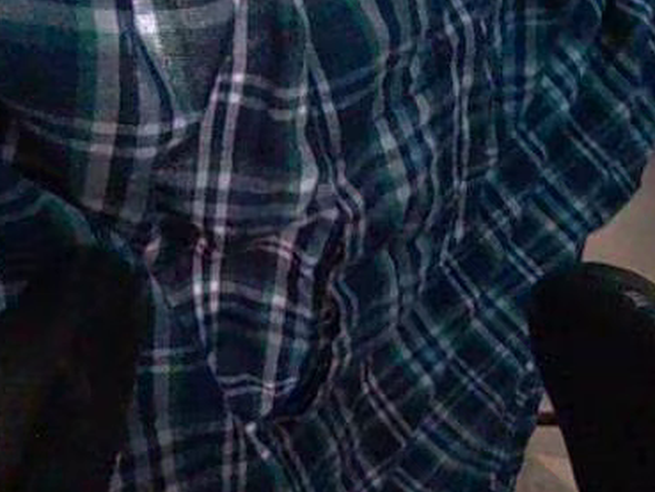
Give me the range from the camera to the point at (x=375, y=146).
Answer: About 15.4 centimeters.
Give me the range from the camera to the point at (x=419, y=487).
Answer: About 22.2 centimeters.
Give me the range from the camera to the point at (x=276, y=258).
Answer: About 13.6 centimeters.
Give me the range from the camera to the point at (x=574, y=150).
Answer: About 23.1 centimeters.
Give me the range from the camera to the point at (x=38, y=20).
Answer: About 9.5 centimeters.
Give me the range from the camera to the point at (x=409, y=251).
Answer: About 18.1 centimeters.
